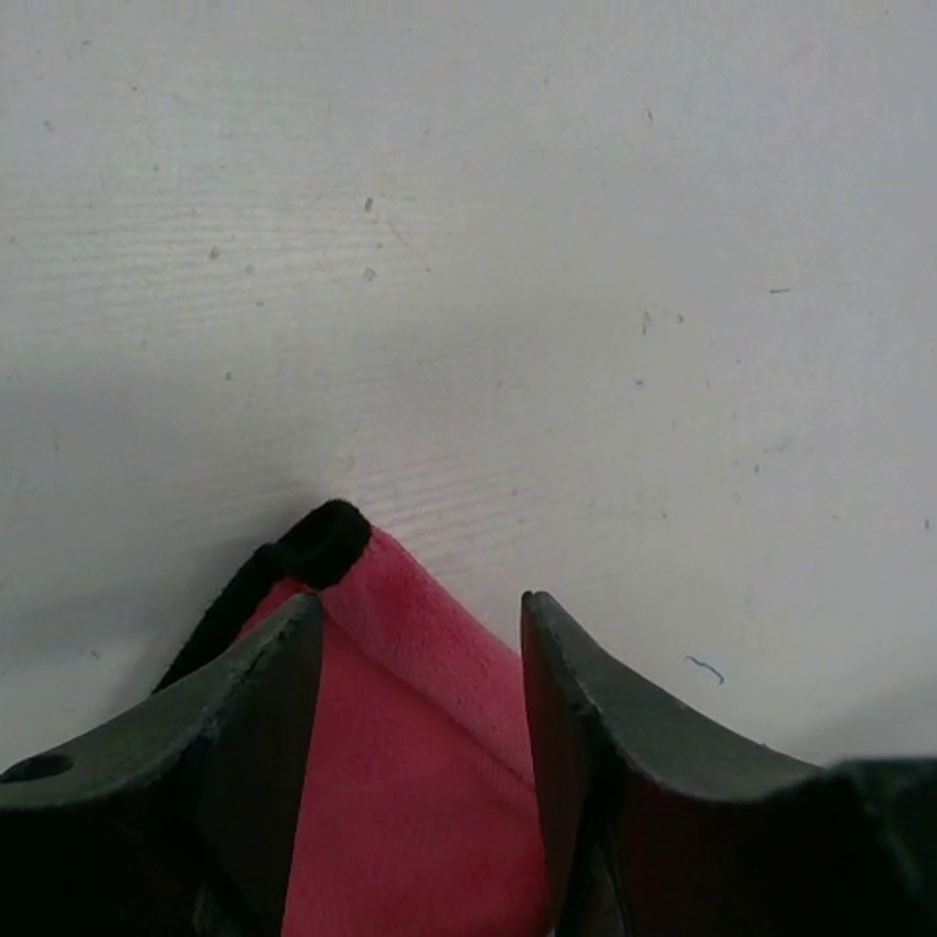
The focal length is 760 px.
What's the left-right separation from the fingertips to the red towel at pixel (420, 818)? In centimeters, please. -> left by 0.6 cm
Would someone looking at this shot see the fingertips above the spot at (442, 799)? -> yes
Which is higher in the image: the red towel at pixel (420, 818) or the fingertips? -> the fingertips
